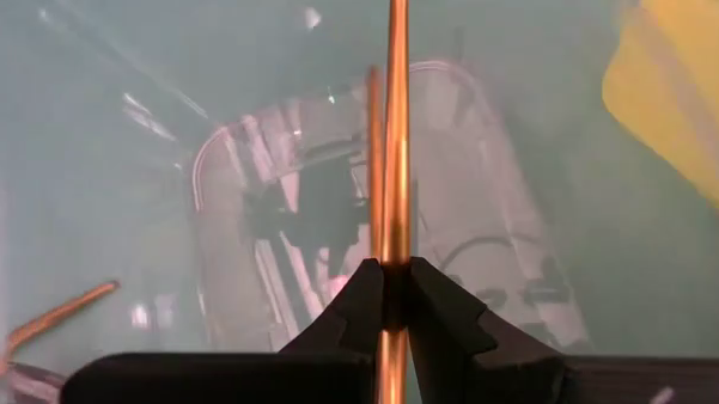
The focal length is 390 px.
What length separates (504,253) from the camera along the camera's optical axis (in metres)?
0.16

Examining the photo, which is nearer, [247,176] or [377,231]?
[377,231]

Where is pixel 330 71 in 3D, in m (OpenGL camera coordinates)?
(-0.014, 0.065, -0.192)

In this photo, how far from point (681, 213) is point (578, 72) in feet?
0.23

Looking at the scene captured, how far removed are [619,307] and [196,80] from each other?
8.66 inches

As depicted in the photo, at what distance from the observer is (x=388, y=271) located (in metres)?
0.10

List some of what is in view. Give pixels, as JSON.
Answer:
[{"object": "copper spoon", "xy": [396, 167]}]

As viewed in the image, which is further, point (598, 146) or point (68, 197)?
point (68, 197)

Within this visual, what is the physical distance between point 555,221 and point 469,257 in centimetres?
3.8

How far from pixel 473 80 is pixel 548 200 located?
64 millimetres

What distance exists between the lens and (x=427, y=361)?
7.8cm

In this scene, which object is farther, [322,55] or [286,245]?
[322,55]

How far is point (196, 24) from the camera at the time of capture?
0.21 meters

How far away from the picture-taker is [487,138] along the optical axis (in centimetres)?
17.1

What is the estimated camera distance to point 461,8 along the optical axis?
18.9 cm

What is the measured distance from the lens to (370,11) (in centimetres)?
19.7

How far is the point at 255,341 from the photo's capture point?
16.5 centimetres

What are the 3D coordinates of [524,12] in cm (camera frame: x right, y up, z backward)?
(7.8, 8.9, -18.3)
